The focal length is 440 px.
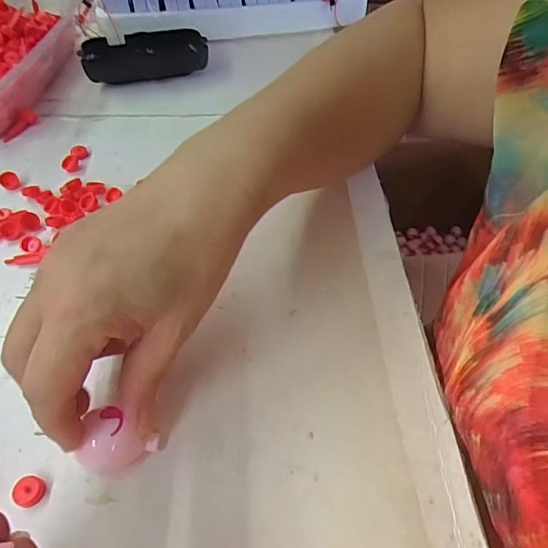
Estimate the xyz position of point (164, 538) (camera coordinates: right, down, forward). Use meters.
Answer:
(-0.046, 0.112, 0.186)

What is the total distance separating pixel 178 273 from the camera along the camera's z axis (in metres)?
0.18

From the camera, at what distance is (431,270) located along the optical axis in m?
0.86

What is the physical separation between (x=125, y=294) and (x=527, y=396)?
169mm

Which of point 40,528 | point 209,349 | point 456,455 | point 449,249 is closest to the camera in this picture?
point 40,528

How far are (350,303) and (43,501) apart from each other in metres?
0.18

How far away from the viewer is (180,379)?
0.774 ft

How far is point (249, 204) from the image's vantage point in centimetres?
19.6

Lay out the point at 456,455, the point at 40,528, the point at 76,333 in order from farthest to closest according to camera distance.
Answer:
the point at 456,455 → the point at 40,528 → the point at 76,333

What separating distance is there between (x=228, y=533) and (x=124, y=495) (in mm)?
49

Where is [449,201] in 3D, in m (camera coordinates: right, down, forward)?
(0.499, -0.207, 1.256)

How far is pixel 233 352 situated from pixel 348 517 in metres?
0.10

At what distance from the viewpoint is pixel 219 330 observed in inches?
9.89

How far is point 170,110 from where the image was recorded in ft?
1.26

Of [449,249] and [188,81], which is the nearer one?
[188,81]

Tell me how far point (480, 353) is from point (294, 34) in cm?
39.9

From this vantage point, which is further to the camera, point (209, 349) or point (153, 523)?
point (209, 349)

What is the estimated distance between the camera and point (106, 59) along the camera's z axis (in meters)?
0.41

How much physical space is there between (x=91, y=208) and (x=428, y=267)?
69.9 centimetres

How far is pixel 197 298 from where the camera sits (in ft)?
0.61

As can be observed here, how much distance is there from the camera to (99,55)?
0.41 m

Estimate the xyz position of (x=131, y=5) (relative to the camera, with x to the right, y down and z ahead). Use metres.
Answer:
(-0.138, -0.259, 0.426)

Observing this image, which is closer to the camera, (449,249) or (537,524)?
(537,524)
